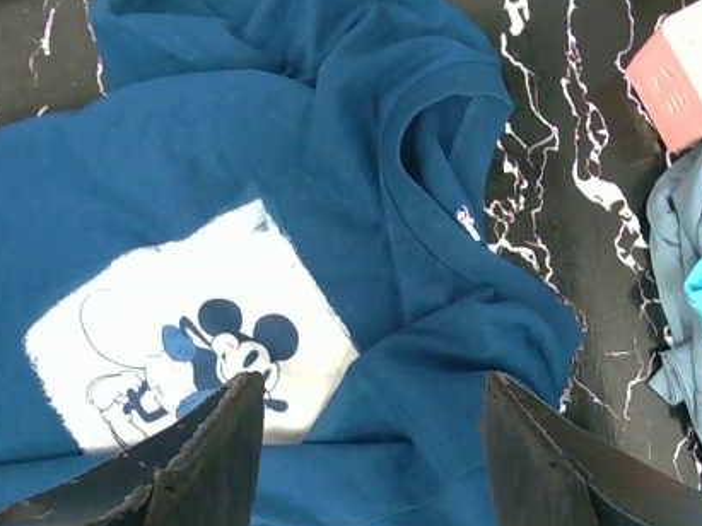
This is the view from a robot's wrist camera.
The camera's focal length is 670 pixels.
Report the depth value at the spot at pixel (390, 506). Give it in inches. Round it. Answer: 14 inches
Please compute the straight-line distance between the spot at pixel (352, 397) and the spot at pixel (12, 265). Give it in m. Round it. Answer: 0.21 meters
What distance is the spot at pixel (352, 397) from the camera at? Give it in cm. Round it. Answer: 37 centimeters
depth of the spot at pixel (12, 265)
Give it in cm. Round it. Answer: 40 centimeters
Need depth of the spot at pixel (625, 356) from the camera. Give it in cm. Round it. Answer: 38 centimeters
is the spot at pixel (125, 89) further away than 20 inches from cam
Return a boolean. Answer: false
